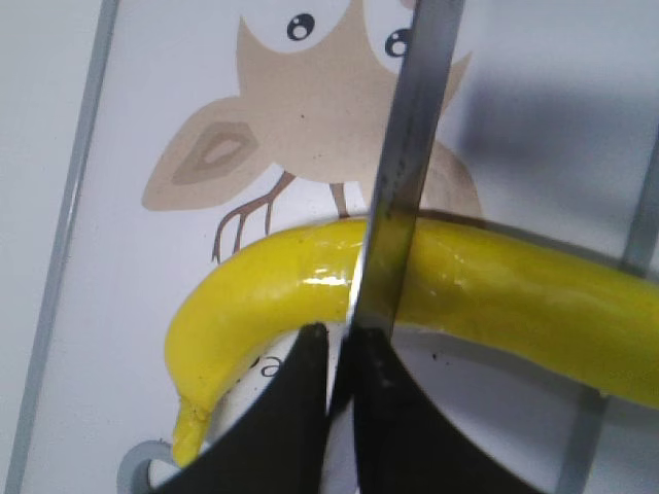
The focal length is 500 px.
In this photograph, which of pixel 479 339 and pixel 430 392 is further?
pixel 430 392

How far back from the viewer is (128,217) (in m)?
0.215

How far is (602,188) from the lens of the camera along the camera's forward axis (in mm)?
171

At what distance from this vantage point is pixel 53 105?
22.6 centimetres

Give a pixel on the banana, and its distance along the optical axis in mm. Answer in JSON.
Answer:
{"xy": [310, 283], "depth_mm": 163}

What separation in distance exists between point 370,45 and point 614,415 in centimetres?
15.7

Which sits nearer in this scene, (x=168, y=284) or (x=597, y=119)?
(x=597, y=119)

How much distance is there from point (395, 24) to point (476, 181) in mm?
64

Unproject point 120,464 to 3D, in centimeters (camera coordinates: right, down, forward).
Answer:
(-8.9, 10.1, 21.9)

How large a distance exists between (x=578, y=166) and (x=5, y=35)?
0.247 m

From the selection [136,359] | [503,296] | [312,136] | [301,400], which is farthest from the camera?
[136,359]

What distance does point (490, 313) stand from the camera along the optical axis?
0.148m

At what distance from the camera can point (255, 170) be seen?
200 millimetres

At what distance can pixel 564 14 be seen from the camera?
172 millimetres

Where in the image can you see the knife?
(408, 174)

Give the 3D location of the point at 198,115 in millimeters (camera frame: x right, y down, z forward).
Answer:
(-53, -46, 206)

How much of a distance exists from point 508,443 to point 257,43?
175 mm

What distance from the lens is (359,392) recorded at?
98 mm

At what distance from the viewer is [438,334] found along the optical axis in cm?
18.5
